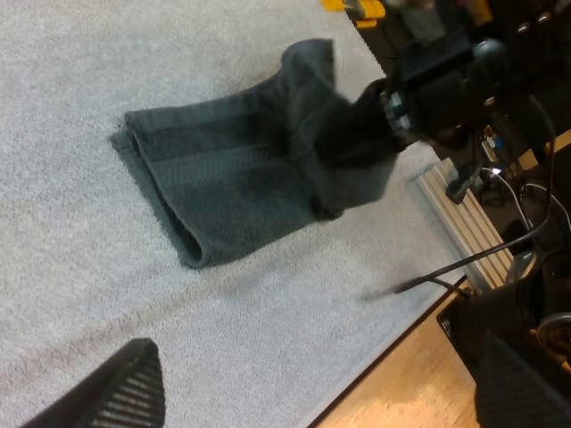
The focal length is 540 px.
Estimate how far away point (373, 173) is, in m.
0.440
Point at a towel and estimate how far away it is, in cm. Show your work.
Location: (230, 174)
Opposite edges: (230, 96), (289, 233)
Size in pixels = √((289 − 230)² + (233 − 96)²) = 149 px
Actual size ≈ 14.2 cm
Depth = focal length × actual size / size in pixels = 540 × 14.2 / 149 = 51.5 cm
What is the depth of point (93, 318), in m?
0.370
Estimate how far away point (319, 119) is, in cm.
45.2
